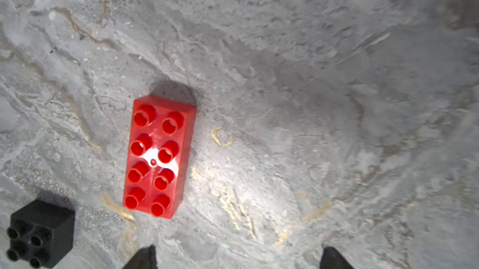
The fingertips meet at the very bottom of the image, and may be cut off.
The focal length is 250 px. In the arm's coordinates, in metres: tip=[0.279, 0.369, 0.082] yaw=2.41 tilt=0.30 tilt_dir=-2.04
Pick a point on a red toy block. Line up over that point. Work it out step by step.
Red toy block: pixel (163, 118)
Spot straight below the gripper: (248, 185)
Offset right in the image ≈ -0.046 m
Offset up in the image ≈ 0.044 m
Image right, in the arm's axes = (cos(yaw), sin(yaw)) = (cos(2.41), sin(2.41)) = (-0.744, 0.668)
Image up, in the arm's axes = (-sin(yaw), cos(yaw)) = (-0.668, -0.744)
Move = offset right × image right + offset up × image up = -0.046 × (-0.744, 0.668) + 0.044 × (-0.668, -0.744) = (0.005, -0.063) m
New position = tip + move = (0.279, 0.369) + (0.005, -0.063) = (0.284, 0.306) m
Length of the move = √(0.005² + (-0.063)²) = 0.063 m
Lined up before moving (within 0.02 m)? 0.063 ≥ 0.02, so no
